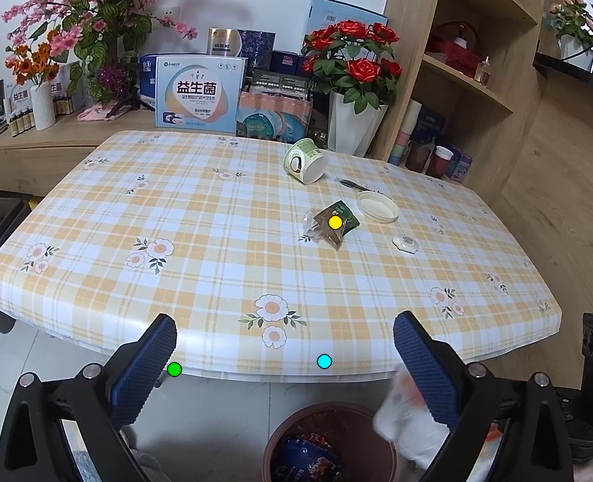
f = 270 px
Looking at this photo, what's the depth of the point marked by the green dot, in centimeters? 25.2 centimetres.
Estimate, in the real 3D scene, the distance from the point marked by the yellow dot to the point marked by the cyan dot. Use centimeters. 20.9 centimetres.
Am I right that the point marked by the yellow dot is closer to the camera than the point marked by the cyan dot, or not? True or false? False.
